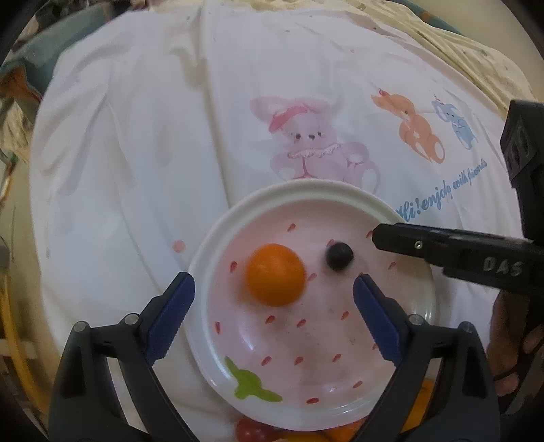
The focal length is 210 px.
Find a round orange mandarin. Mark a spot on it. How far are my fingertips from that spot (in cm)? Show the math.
Where the fingertips would meet: pixel (272, 273), depth ~ 13.1 cm
Round orange mandarin: pixel (275, 274), depth ~ 13.0 cm
Forward = object depth - fingertip depth = 13.0 - 13.1 = -0.1 cm
Right of the fingertips ~ 0.2 cm
Down from the fingertips ~ 0.1 cm
Straight-line distance = sqrt(forward**2 + right**2 + down**2) = sqrt((-0.1)**2 + 0.2**2 + 0.1**2) = 0.2 cm
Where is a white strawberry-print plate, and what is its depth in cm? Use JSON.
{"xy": [218, 238], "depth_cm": 14.7}
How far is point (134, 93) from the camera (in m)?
0.198
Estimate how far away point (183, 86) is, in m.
0.206
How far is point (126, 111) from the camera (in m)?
0.185
